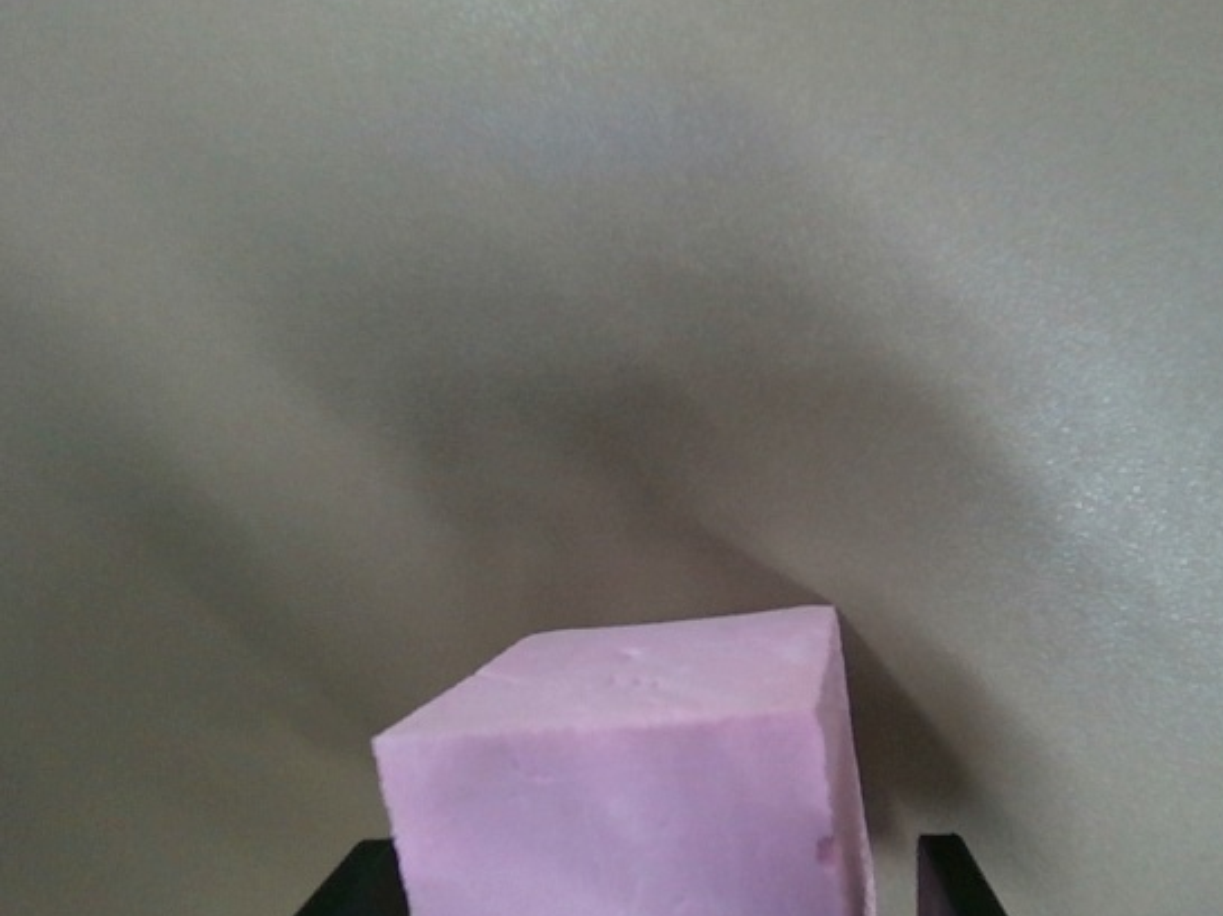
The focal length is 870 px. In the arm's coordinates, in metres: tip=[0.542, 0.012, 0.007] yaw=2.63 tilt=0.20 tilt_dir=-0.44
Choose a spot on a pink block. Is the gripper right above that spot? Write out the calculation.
Pink block: pixel (623, 809)
Spot straight below the gripper: (665, 849)
Offset right in the picture ≈ 0.006 m (measured parallel to the ground, though from here the point appears left of the landing spot)
Offset up in the picture ≈ 0.030 m
Picture right, in the arm's axes = (cos(yaw), sin(yaw)) = (cos(2.63), sin(2.63)) = (-0.872, 0.490)
Picture up, in the arm's axes = (-sin(yaw), cos(yaw)) = (-0.490, -0.872)
Move = offset right × picture right + offset up × picture up = 0.006 × (-0.872, 0.490) + 0.030 × (-0.490, -0.872) = (-0.020, -0.023) m
Target = tip + move = (0.542, 0.012) + (-0.020, -0.023) = (0.522, -0.011) m
Length of the move = √((-0.020)² + (-0.023)²) = 0.030 m
Lined up (within 0.02 m)? 0.030 ≥ 0.02, so no
